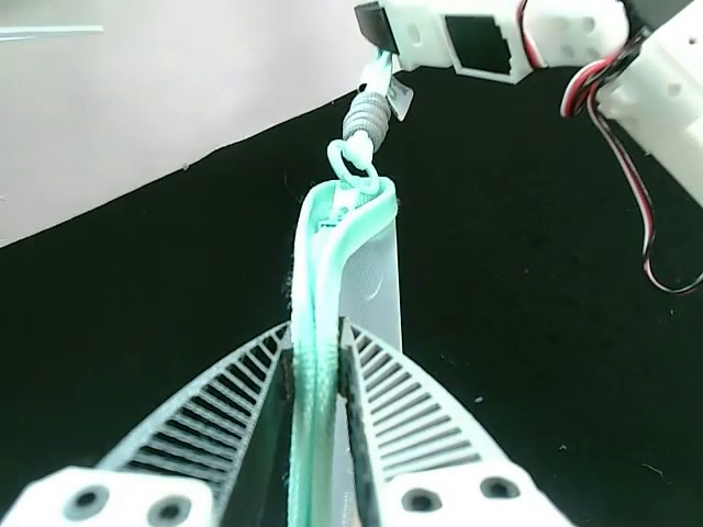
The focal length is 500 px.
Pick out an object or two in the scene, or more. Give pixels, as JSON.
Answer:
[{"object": "pouch", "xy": [372, 276]}, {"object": "slider ring", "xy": [354, 167]}, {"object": "zip track", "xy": [313, 276]}]

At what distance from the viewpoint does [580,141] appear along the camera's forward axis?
46.8 cm

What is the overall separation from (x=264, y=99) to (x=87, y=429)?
362 millimetres

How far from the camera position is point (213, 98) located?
532 millimetres

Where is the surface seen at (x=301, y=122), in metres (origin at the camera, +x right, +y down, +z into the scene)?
(-0.044, -0.152, 0.566)

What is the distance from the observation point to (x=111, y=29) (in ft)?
1.492

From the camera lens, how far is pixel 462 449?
0.289ft

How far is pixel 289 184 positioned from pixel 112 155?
8.55 inches

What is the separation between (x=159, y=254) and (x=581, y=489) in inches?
16.15

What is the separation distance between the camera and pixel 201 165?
562 mm

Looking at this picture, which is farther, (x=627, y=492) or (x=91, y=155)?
(x=91, y=155)

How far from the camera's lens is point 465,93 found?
0.534 m

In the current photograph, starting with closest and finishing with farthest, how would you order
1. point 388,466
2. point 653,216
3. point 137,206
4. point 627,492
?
point 388,466
point 627,492
point 653,216
point 137,206

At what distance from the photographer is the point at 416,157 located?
499mm

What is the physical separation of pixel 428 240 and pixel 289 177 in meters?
0.170

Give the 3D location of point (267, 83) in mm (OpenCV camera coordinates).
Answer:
(-77, -182, 529)

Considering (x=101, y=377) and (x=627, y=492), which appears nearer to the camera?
(x=627, y=492)

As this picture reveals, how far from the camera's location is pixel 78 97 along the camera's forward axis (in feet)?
1.671
